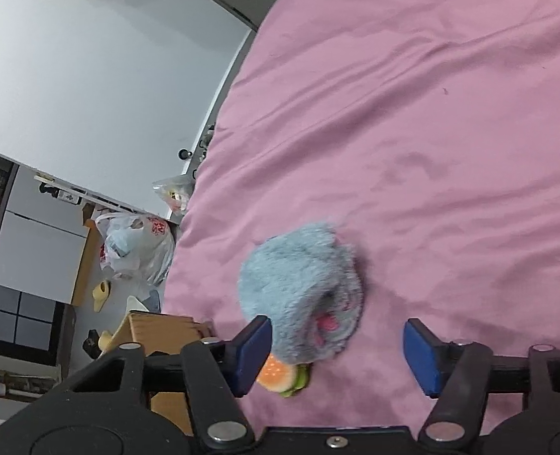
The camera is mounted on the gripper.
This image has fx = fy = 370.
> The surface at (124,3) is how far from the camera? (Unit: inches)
43.7 inches.
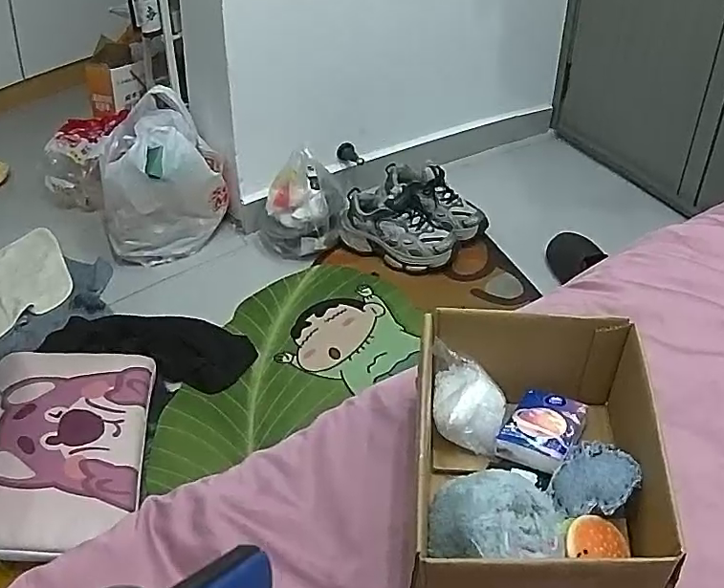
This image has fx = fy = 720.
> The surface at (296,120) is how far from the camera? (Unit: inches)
57.0 inches.
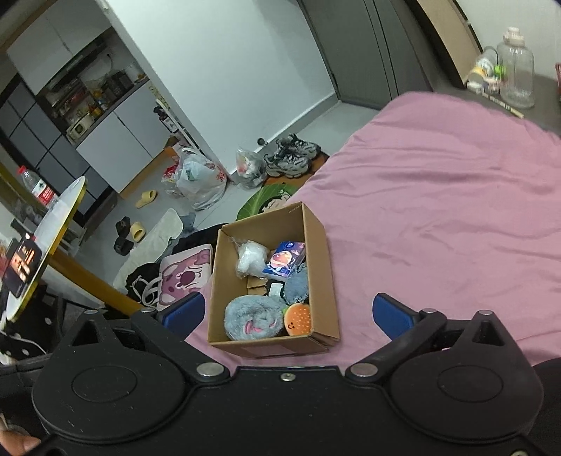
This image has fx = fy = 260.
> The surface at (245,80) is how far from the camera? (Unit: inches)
46.5 inches.
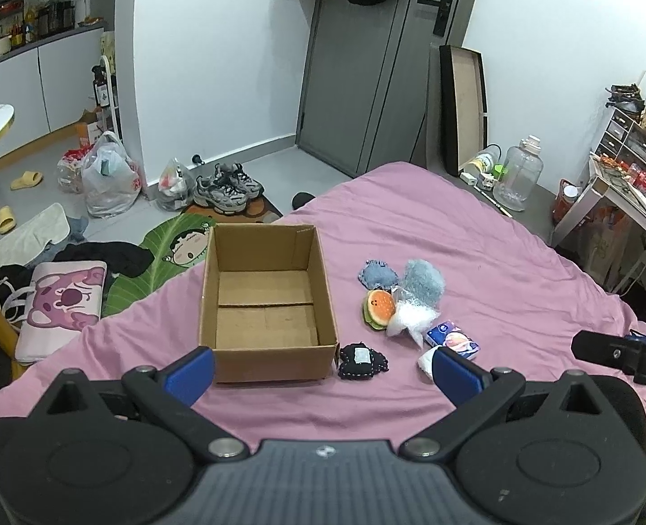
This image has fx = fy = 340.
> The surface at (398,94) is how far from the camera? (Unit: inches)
50.4 inches.
